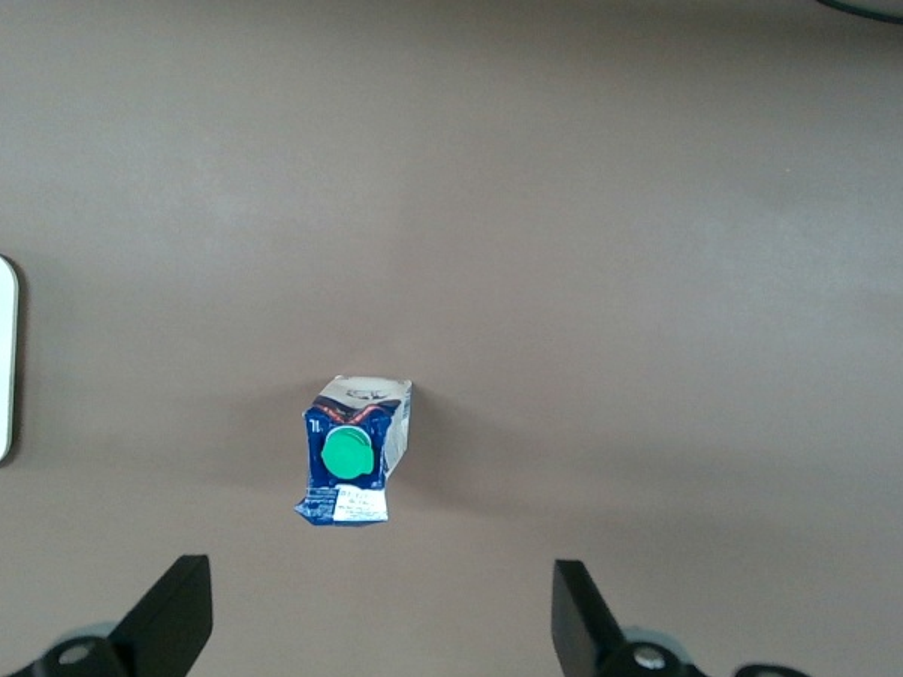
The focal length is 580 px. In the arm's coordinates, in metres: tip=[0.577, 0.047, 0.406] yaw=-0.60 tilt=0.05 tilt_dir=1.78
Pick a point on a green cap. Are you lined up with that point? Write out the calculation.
Green cap: at (347, 454)
Spot straight below the gripper: (426, 388)
Gap right in the image ≈ -0.051 m
Gap up in the image ≈ -0.024 m
Image right, in the arm's axes = (cos(yaw), sin(yaw)) = (cos(-0.60), sin(-0.60)) = (0.825, -0.565)
Image up, in the arm's axes = (-sin(yaw), cos(yaw)) = (0.565, 0.825)
Move = gap right * image right + gap up * image up = -0.051 * (0.825, -0.565) + (-0.024) * (0.565, 0.825) = (-0.056, 0.009) m
Target = tip + move = (0.577, 0.047) + (-0.056, 0.009) = (0.521, 0.056) m
Length of the move = sqrt((-0.056)^2 + 0.009^2) = 0.057 m
Lined up (within 0.02 m)? 0.057 >= 0.02, so no
